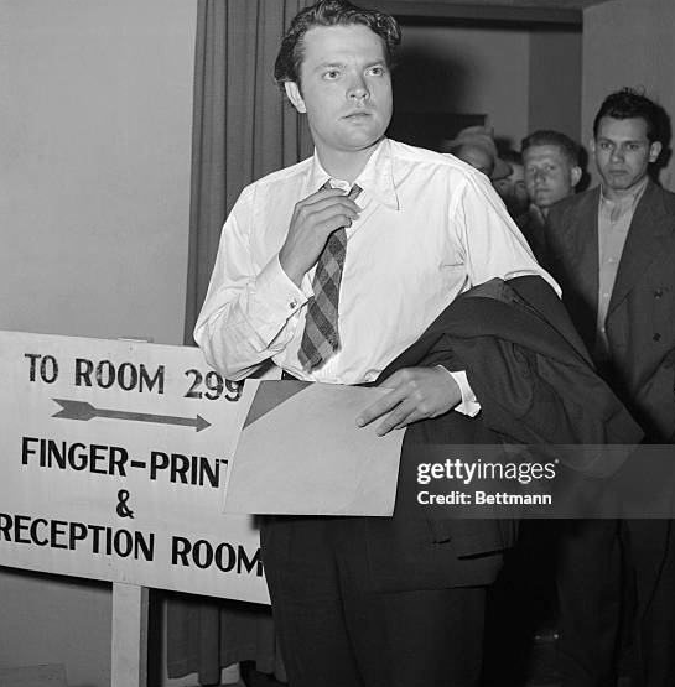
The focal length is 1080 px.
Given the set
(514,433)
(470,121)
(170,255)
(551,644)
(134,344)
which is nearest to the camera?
(514,433)

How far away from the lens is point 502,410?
121 centimetres

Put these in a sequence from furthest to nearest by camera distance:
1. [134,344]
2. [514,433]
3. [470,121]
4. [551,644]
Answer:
1. [470,121]
2. [551,644]
3. [134,344]
4. [514,433]

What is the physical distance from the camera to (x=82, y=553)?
72.1 inches

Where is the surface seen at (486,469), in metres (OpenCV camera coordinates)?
(0.18, 0.15, 1.32)

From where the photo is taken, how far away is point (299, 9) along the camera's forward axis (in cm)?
204

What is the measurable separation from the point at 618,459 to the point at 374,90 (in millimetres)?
605

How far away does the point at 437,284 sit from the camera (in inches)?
52.0

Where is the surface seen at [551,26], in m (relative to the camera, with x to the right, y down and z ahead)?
(0.94, -1.40, 4.77)

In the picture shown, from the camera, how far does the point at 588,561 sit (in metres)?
2.33

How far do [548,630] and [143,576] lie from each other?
136cm

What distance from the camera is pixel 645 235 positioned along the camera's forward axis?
7.69 feet

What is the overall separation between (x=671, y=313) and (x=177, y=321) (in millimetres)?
1048

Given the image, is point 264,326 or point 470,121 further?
point 470,121

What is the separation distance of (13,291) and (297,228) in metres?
0.99

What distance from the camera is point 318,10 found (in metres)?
1.31

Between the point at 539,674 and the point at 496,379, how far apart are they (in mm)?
1596

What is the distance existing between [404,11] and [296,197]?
1841 millimetres

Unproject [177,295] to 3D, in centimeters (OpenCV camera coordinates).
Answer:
(-32, -10, 216)

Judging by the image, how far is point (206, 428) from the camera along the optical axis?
176cm

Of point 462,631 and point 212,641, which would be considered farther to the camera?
point 212,641

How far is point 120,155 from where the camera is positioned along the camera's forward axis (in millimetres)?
2091

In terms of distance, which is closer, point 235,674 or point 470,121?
point 235,674
